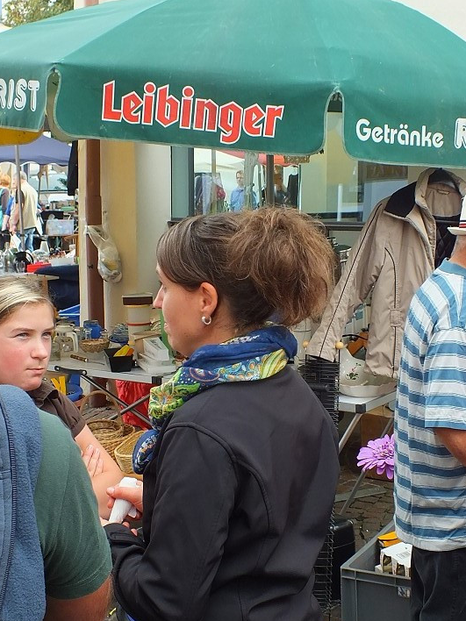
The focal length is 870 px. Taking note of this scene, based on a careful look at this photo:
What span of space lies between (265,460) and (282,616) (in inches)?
12.6

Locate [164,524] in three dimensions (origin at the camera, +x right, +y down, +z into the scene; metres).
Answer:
(-0.13, 0.40, 1.61)

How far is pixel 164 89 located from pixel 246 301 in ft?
6.81

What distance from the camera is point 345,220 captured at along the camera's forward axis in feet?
22.8

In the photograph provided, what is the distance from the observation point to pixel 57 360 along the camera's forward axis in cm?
565

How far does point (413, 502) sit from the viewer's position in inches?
116

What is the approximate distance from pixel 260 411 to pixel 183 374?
175mm

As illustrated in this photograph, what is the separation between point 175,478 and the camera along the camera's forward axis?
1605mm

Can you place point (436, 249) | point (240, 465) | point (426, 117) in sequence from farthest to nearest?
1. point (436, 249)
2. point (426, 117)
3. point (240, 465)

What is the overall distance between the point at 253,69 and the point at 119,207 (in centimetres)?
438

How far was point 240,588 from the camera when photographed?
166 cm

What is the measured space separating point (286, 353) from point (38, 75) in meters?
2.46

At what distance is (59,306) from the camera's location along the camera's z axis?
9960mm

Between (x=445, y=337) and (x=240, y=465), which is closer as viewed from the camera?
(x=240, y=465)

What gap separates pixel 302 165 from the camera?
711cm

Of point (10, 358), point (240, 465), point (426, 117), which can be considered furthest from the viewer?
point (426, 117)

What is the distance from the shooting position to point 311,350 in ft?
14.4

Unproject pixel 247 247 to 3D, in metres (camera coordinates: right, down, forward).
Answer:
(0.03, -0.12, 1.74)

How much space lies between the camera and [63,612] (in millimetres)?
1403

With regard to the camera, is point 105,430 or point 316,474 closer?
point 316,474

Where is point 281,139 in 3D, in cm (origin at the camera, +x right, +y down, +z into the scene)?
(19, -68, 348)

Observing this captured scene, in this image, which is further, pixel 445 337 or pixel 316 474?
pixel 445 337
